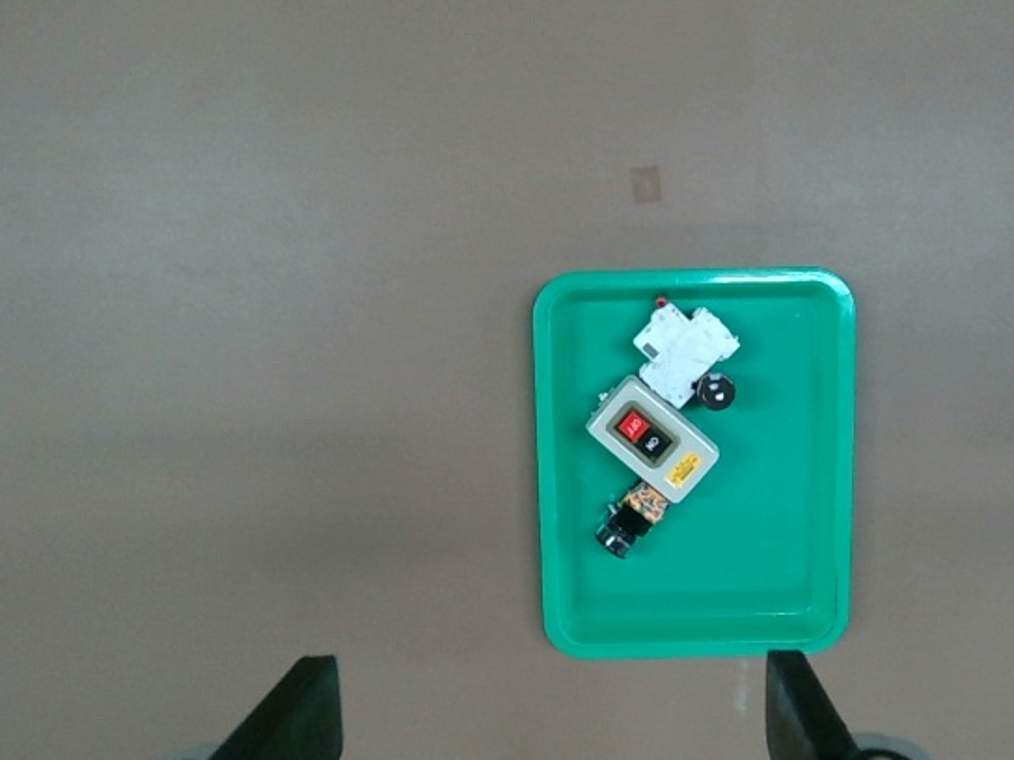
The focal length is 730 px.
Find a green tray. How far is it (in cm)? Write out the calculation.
Position in the image: (742, 570)
Edge pixels: (692, 271), (702, 655)
Apparent span = sqrt((702 - 692)^2 + (655 - 271)^2) = 384 px
Physical span ≈ 33.0 cm
Depth = focal length * physical span / apparent span = 730 * 33.0 / 384 = 62.7 cm
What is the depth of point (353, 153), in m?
0.596
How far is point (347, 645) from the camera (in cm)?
65.2
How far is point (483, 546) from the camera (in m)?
0.640
